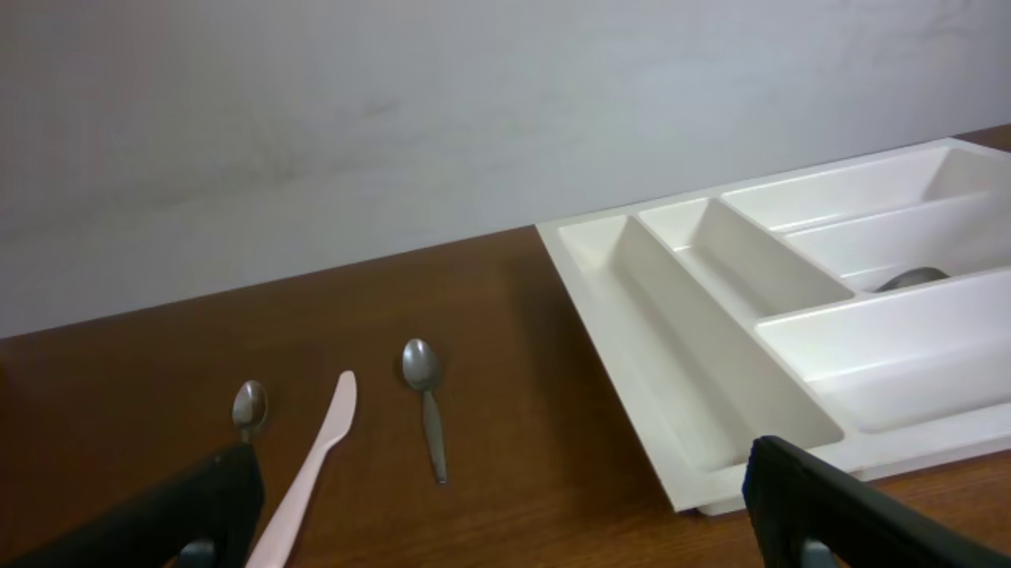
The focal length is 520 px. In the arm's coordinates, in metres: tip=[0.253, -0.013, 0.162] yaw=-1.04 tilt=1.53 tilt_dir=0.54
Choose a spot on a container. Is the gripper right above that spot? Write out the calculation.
Container: pixel (680, 341)
Spot straight below the gripper: below the image
Error right in the image ~ 0.108 m
Error up in the image ~ 0.257 m
Image right, in the arm's axes = (cos(yaw), sin(yaw)) = (cos(-1.04), sin(-1.04)) = (0.506, -0.862)
Image up, in the arm's axes = (-sin(yaw), cos(yaw)) = (0.862, 0.506)
Move = error right * image right + error up * image up = 0.108 * (0.506, -0.862) + 0.257 * (0.862, 0.506) = (0.276, 0.037) m
Target = tip + move = (0.253, -0.013) + (0.276, 0.037) = (0.529, 0.024) m
Length of the move = sqrt(0.276**2 + 0.037**2) = 0.278 m
Lined up (within 0.02 m)? 0.278 >= 0.02, so no
